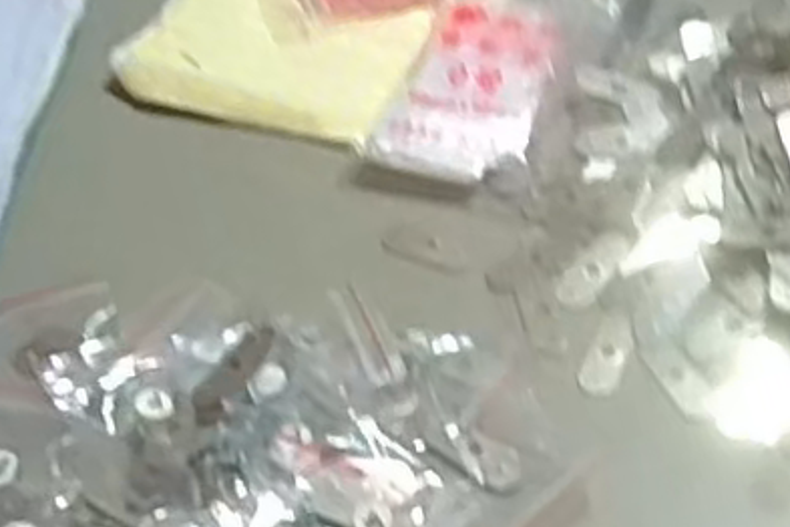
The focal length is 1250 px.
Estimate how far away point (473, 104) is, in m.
0.44
